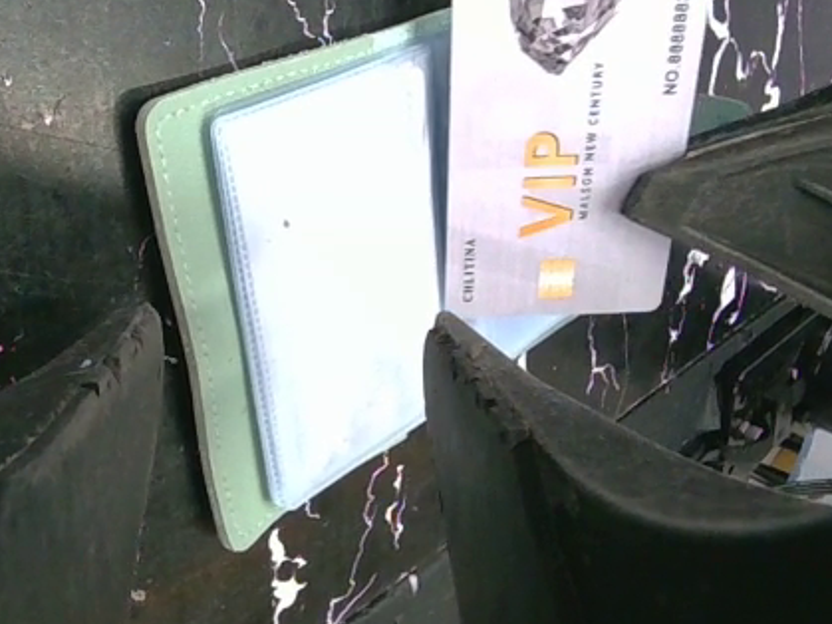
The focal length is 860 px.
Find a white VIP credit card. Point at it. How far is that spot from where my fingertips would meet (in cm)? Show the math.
Where the fingertips would meet: at (288, 323), depth ≈ 14.9 cm
White VIP credit card: at (572, 144), depth ≈ 19.2 cm
Ahead = object depth − fingertip depth = 19.2 − 14.9 = 4.3 cm
Right of the fingertips ≈ 6.3 cm
Down from the fingertips ≈ -3.5 cm
Straight-line distance = √(ahead² + right² + down²) = √(4.3² + 6.3² + (-3.5)²) = 8.4 cm
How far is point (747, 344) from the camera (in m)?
0.397
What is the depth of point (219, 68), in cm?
16.5
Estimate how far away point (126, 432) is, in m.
0.116
